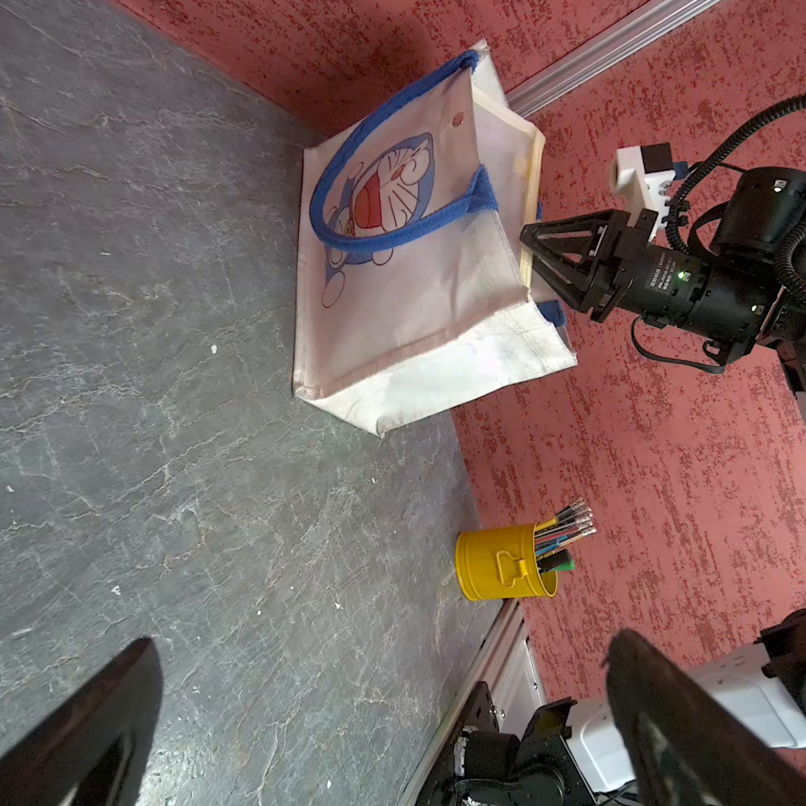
(1) distance from camera to the canvas bag at column 409, row 293? A rough figure will do. Tell me briefly.
Solution: Roughly 16in.
(2) State whether the canvas bag at column 409, row 293 appears left or right of the gripper. Tell me briefly.
Solution: right
